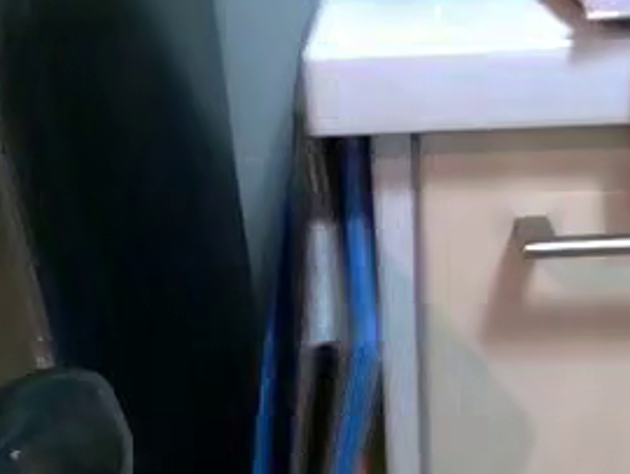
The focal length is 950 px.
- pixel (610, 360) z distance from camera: 0.476 m.
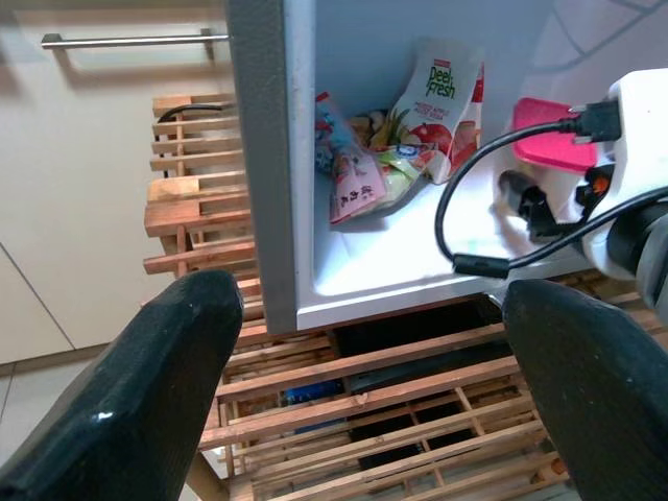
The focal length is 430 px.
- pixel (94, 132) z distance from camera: 0.617 m.
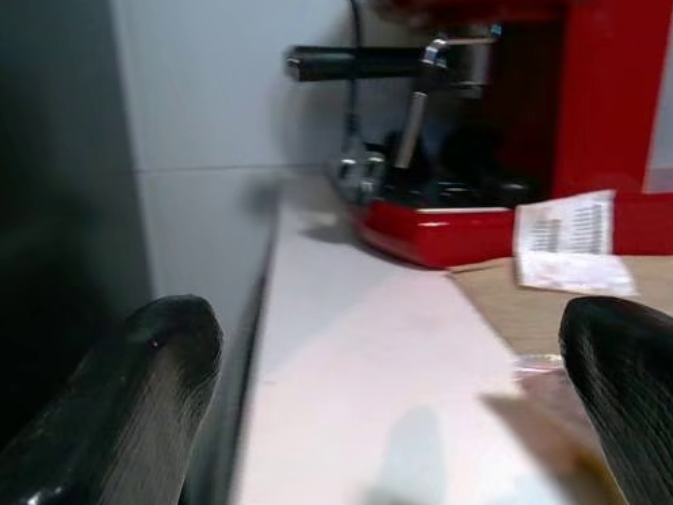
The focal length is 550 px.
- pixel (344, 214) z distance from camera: 0.539 m.
